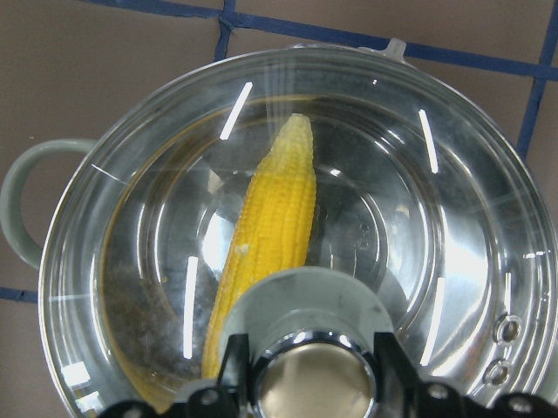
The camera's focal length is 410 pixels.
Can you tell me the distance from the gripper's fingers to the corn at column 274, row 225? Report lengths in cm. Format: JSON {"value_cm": 8.7}
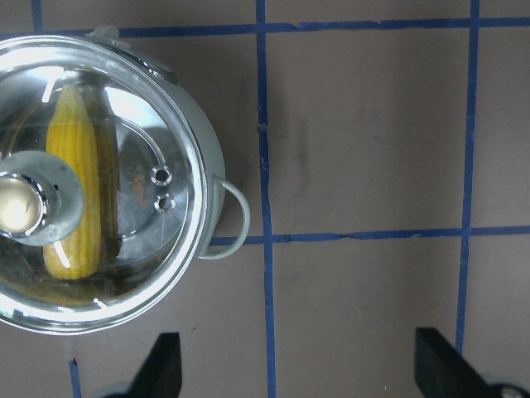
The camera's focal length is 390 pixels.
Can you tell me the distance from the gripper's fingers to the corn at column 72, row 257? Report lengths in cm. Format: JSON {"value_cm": 28.0}
